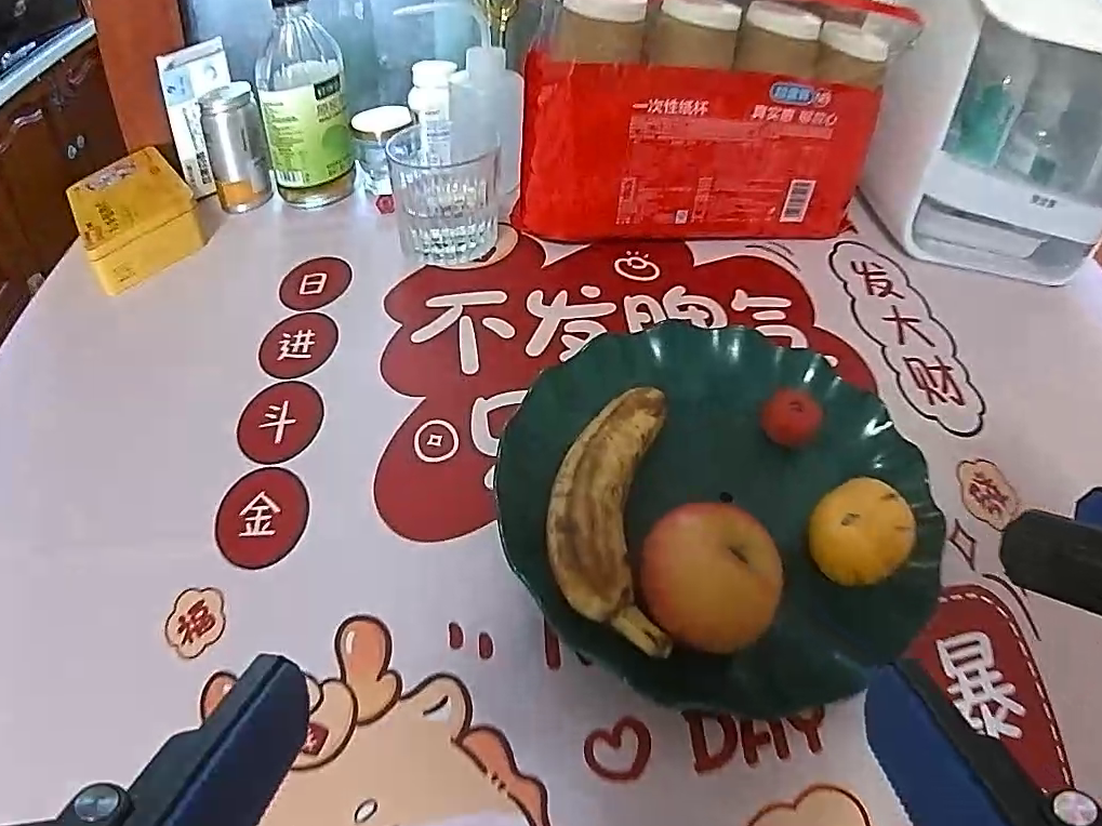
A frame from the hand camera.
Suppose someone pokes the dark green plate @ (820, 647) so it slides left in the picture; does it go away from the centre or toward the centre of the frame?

toward the centre

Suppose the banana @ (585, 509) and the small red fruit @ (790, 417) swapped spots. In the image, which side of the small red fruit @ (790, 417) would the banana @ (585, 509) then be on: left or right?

right

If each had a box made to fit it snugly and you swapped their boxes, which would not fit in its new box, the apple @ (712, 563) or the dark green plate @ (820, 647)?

the dark green plate

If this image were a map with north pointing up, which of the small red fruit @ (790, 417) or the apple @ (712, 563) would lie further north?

the small red fruit

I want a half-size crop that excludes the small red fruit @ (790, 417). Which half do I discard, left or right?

right

